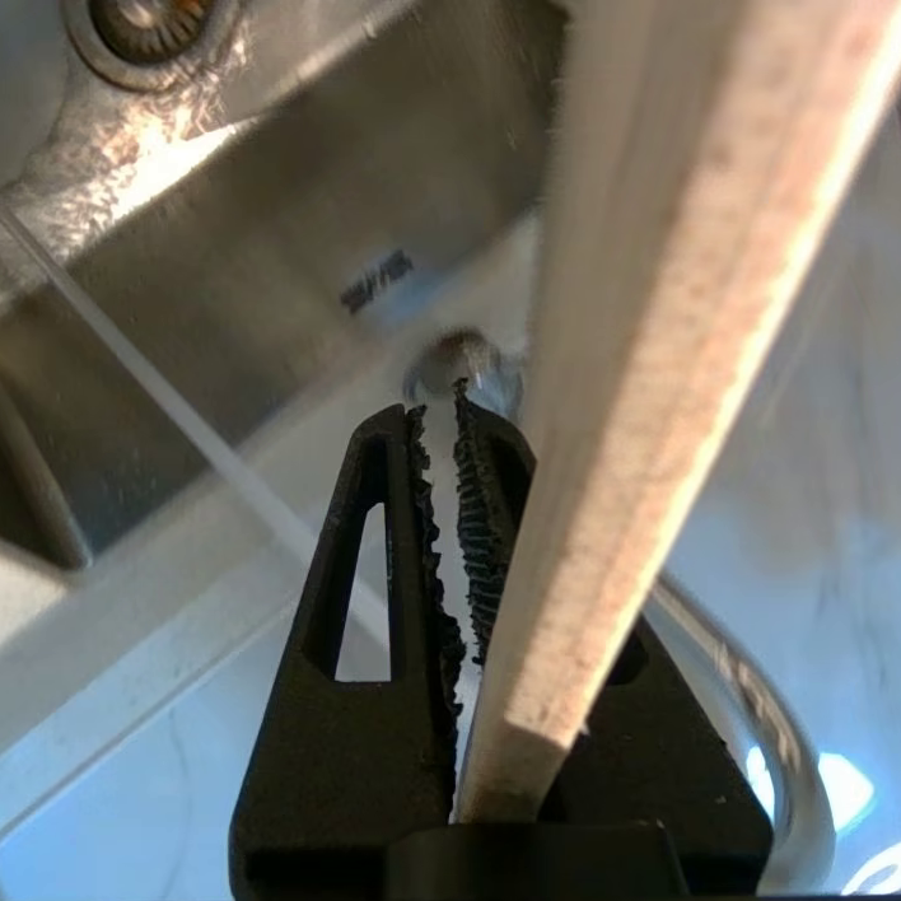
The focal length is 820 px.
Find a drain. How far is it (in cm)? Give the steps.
Position in the image: (143, 40)
Opposite edges: (75, 45), (220, 45)
Span in the image = 220 - 75 = 145 px
Actual span ≈ 9.2 cm
Distance = focal length × actual span / span in the image = 820 × 9.2 / 145 = 52.0 cm
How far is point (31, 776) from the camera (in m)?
0.538
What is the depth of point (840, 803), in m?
0.458
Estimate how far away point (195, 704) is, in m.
0.543
